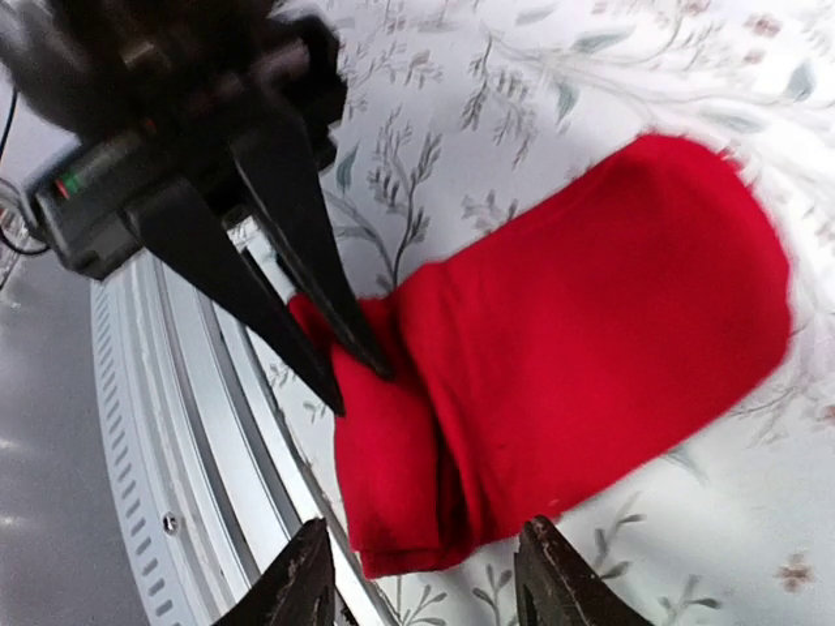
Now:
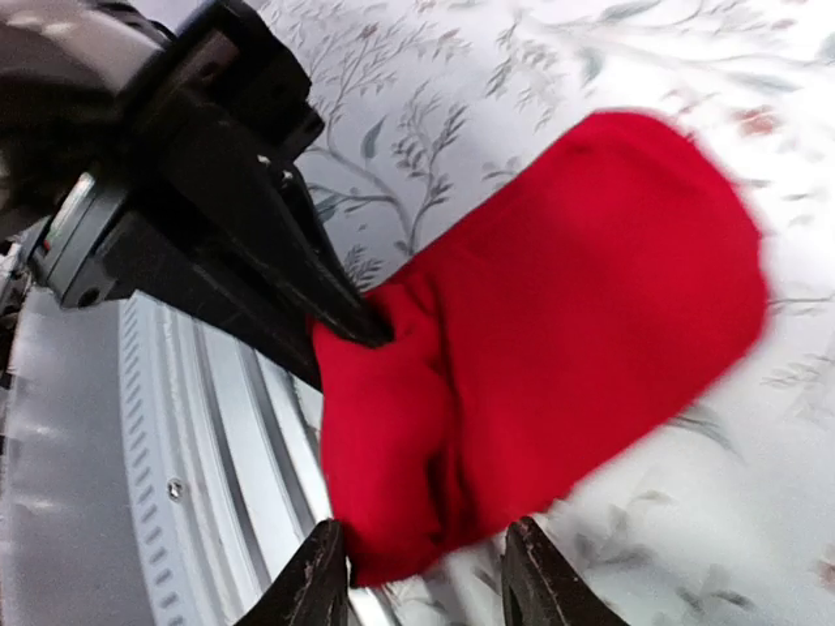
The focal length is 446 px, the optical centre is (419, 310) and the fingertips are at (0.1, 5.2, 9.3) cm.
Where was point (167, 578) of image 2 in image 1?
[168, 607]
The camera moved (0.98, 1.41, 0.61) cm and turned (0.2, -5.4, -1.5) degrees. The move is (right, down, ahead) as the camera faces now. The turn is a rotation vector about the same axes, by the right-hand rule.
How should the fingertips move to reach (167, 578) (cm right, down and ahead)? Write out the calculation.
Match in image 1: (168, 607)
Lens distortion: too large to triangulate
Depth by eye ≈ 15.4 cm
Right of the camera ≈ -11.4 cm
Down from the camera ≈ 12.2 cm
From the fingertips = (right, down, depth) − fingertips = (-11.4, 12.2, 15.4) − (0.1, 5.2, 9.3) = (-11.5, 7.0, 6.1) cm
Between the fingers? no
